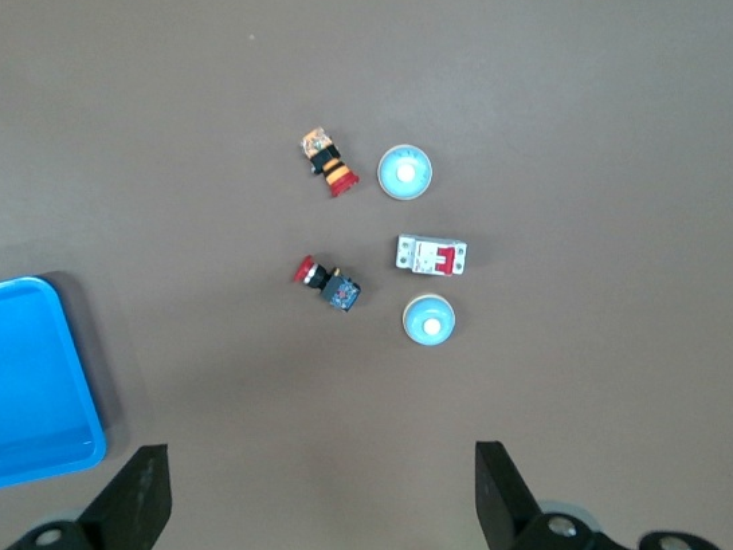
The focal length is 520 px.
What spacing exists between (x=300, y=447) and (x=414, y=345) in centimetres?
20.7

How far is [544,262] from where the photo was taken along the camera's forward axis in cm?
64.3

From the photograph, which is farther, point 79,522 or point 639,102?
point 639,102

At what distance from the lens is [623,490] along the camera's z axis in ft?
2.28

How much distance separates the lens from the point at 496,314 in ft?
2.15

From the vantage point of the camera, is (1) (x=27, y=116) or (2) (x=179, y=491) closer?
(1) (x=27, y=116)

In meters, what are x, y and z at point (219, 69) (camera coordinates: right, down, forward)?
(-0.176, -0.246, 0.610)

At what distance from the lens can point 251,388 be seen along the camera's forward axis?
68.1cm

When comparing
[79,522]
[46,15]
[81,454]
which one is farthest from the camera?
[81,454]

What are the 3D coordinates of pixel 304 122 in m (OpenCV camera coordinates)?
(-0.075, -0.184, 0.620)

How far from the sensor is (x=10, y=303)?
661 mm

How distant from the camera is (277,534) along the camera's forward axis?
2.359ft

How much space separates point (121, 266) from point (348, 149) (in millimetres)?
325

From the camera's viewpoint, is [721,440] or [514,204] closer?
[514,204]

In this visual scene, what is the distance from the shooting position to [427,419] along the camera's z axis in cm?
68.4

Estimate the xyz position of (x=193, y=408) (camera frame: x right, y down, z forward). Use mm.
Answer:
(-230, 177, 688)

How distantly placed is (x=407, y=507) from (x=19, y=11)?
795 mm

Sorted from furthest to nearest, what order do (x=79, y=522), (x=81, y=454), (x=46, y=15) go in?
(x=81, y=454)
(x=46, y=15)
(x=79, y=522)

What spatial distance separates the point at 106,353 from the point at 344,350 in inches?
12.36

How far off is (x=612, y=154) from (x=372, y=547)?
0.60 metres

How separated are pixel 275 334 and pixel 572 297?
0.38 m

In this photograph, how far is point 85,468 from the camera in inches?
26.62

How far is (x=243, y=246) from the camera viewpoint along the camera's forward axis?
0.65 metres
